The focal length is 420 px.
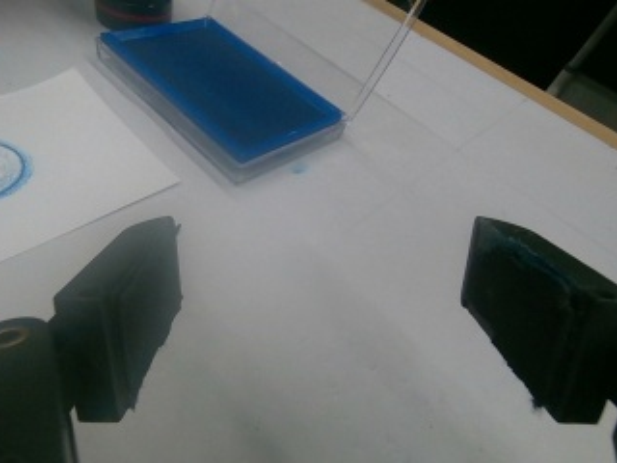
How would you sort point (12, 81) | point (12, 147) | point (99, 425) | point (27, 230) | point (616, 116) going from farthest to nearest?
point (616, 116) > point (12, 81) > point (12, 147) > point (27, 230) > point (99, 425)

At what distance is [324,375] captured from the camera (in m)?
0.158

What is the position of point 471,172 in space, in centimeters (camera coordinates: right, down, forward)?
(10.7, -3.9, 28.1)

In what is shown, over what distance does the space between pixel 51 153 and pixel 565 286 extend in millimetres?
211

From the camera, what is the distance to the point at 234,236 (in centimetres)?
19.0

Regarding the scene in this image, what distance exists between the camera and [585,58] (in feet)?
4.562

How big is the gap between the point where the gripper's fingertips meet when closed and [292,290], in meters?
0.070

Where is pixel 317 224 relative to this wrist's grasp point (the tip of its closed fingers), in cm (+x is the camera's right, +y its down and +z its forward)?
(0.1, -1.0, 9.7)

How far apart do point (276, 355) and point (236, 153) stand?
3.99 inches

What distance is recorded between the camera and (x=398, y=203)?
23.7cm

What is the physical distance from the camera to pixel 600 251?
259 millimetres

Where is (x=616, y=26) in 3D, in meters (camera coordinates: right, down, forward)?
(0.932, -0.624, 1.311)

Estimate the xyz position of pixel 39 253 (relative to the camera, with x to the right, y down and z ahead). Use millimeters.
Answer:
(-105, 9, 158)

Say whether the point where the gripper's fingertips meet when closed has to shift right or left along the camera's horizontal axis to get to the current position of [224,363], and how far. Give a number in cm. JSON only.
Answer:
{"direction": "left", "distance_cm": 3.4}

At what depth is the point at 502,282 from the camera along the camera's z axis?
0.281 feet

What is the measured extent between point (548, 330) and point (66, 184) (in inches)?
7.50

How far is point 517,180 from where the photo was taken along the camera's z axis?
0.289 metres

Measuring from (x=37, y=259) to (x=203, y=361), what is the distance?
76 mm

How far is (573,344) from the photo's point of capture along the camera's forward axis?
0.226ft

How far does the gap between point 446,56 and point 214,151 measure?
0.292 metres

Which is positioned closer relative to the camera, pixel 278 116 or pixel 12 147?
pixel 12 147

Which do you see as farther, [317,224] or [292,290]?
[317,224]

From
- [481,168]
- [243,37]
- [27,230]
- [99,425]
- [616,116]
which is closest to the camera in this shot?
[99,425]

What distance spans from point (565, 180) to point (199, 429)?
0.295m

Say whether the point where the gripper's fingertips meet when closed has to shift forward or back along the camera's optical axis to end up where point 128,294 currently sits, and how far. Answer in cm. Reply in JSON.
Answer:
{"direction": "back", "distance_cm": 4.3}

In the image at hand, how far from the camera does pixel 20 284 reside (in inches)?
5.83

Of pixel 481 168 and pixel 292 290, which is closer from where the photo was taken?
pixel 292 290
